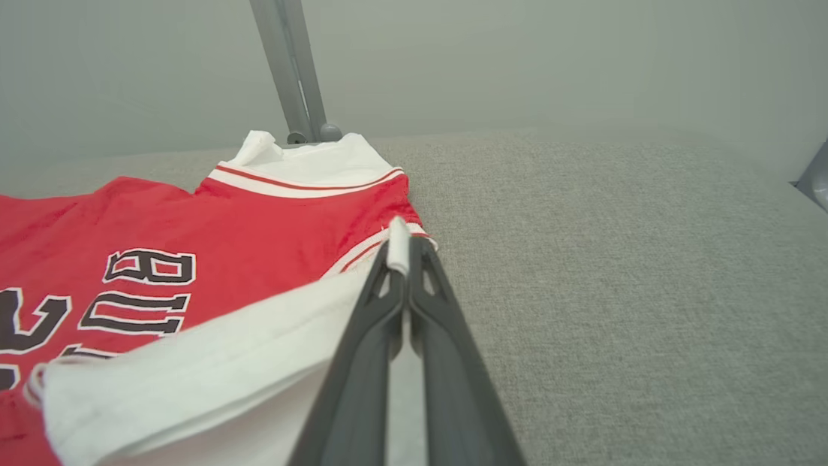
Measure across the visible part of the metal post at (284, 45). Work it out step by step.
True size ≈ 7.0 cm
Opposite edges: (264, 51), (309, 38)
Size in pixels = √((309 - 264)² + (51 - 38)²) = 47 px
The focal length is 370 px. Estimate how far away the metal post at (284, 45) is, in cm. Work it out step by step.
Distance = focal length × true size / size in pixels = 370 × 7.0 / 47 = 55.1 cm
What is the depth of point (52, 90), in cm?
58.6
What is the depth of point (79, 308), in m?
0.20
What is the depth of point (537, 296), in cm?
19.7
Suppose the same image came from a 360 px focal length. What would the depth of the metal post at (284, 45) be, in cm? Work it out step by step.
Distance = focal length × true size / size in pixels = 360 × 7.0 / 47 = 53.6 cm
